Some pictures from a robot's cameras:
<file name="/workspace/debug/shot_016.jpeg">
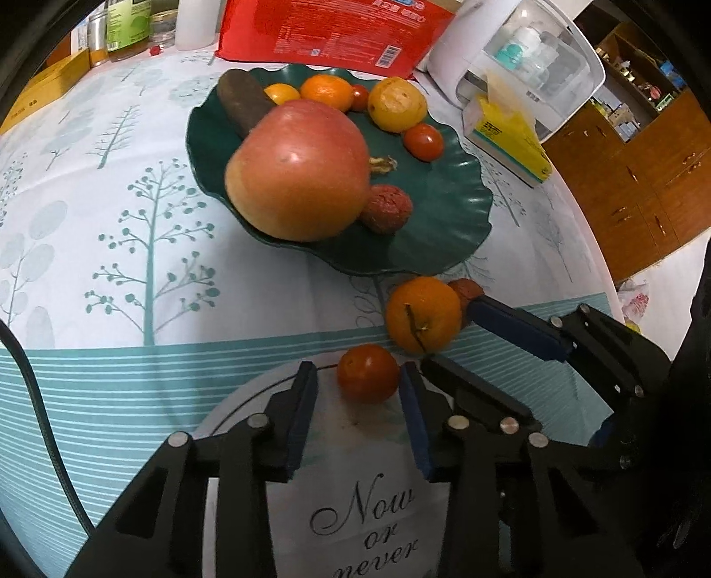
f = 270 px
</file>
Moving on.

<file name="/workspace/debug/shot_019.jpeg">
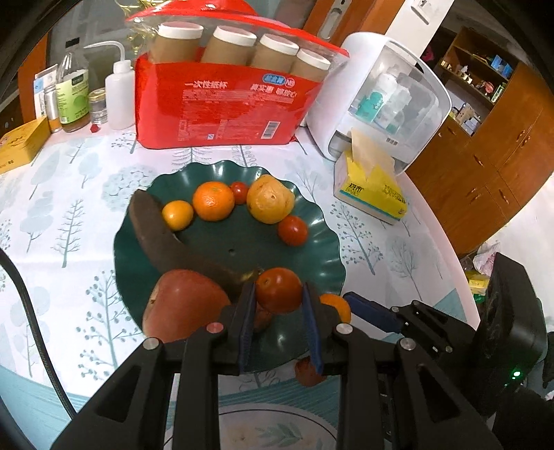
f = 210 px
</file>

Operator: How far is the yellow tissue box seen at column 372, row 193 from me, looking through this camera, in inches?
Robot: Close to 12.6 inches.
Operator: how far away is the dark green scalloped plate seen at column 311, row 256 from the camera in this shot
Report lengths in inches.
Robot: It's roughly 9.7 inches from the lens.
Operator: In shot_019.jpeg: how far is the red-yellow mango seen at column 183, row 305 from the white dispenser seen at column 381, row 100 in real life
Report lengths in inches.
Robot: Around 19.7 inches.
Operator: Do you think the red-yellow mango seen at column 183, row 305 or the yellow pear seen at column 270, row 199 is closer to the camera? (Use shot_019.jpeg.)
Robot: The red-yellow mango is closer to the camera.
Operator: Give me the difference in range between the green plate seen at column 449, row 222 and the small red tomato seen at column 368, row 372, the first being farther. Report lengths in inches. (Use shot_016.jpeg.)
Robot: 2.9 inches, approximately.
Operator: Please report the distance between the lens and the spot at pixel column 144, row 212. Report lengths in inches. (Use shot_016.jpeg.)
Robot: It's 4.8 inches away.
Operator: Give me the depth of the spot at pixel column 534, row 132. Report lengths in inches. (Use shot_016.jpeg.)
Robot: It's about 11.4 inches away.
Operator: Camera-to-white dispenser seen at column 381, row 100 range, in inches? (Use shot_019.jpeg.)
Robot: The depth is 14.0 inches.
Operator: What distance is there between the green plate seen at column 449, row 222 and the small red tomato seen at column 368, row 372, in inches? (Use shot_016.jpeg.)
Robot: Looks like 5.2 inches.
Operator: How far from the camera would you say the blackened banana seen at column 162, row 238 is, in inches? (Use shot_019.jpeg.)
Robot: 6.6 inches, roughly.
